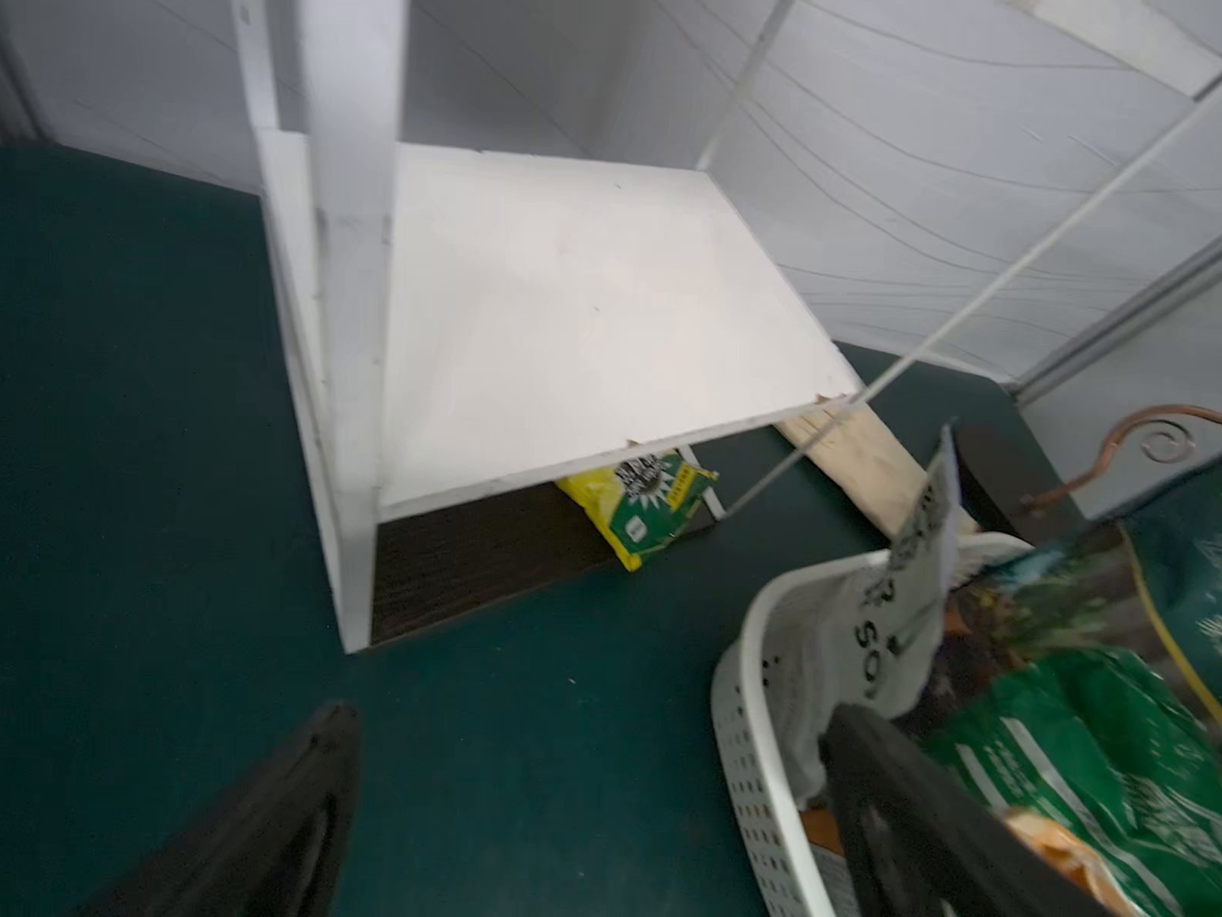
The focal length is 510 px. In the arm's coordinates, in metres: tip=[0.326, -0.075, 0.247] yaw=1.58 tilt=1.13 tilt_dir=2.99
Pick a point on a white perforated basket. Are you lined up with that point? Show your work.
White perforated basket: at (778, 616)
Where the gripper would land if lowered vertically: (449, 811)
Error right in the image ≈ 0.184 m
Error up in the image ≈ 0.097 m
Image right, in the arm's axes = (cos(yaw), sin(yaw)) = (cos(1.58), sin(1.58)) = (-0.009, 1.000)
Image up, in the arm's axes = (-sin(yaw), cos(yaw)) = (-1.000, -0.009)
Move = error right × image right + error up × image up = 0.184 × (-0.009, 1.000) + 0.097 × (-1.000, -0.009) = (-0.099, 0.183) m
New position = tip + move = (0.326, -0.075) + (-0.099, 0.183) = (0.227, 0.108) m
Distance to move = √((-0.099)² + 0.183²) = 0.208 m
Lined up (within 0.02 m)? 0.208 ≥ 0.02, so no
